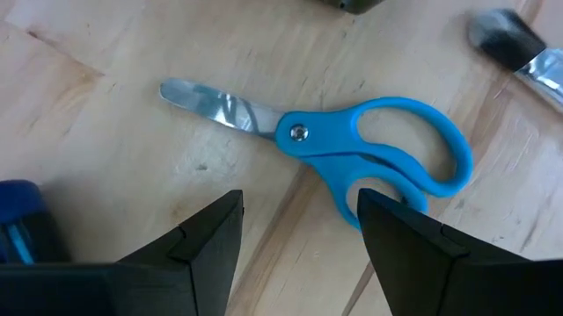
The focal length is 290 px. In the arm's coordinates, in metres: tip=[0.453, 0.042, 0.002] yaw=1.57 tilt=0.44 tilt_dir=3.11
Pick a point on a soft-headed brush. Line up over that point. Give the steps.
Soft-headed brush: at (503, 36)
Where the gripper would land: (306, 204)
Error right in the image ≈ 0.079 m
Error up in the image ≈ 0.068 m
Image right, in the arm's axes = (cos(yaw), sin(yaw)) = (cos(1.57), sin(1.57)) = (0.001, 1.000)
Image up, in the arm's axes = (-sin(yaw), cos(yaw)) = (-1.000, 0.001)
Move = error right · image right + error up · image up = 0.079 · (0.001, 1.000) + 0.068 · (-1.000, 0.001) = (-0.068, 0.079) m
Target = tip + move = (0.453, 0.042) + (-0.068, 0.079) = (0.385, 0.121) m
Distance to move = √((-0.068)² + 0.079²) = 0.104 m
Already lined up (within 0.02 m)? 0.104 ≥ 0.02, so no
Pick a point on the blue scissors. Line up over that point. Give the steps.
Blue scissors: at (315, 136)
Where the gripper would land: (306, 204)
Error right in the image ≈ 0.002 m
Error up in the image ≈ 0.026 m
Image right, in the arm's axes = (cos(yaw), sin(yaw)) = (cos(1.57), sin(1.57)) = (0.001, 1.000)
Image up, in the arm's axes = (-sin(yaw), cos(yaw)) = (-1.000, 0.001)
Move = error right · image right + error up · image up = 0.002 · (0.001, 1.000) + 0.026 · (-1.000, 0.001) = (-0.026, 0.002) m
Target = tip + move = (0.453, 0.042) + (-0.026, 0.002) = (0.427, 0.044) m
Distance to move = √((-0.026)² + 0.002²) = 0.026 m
Already lined up (within 0.02 m)? 0.026 ≥ 0.02, so no
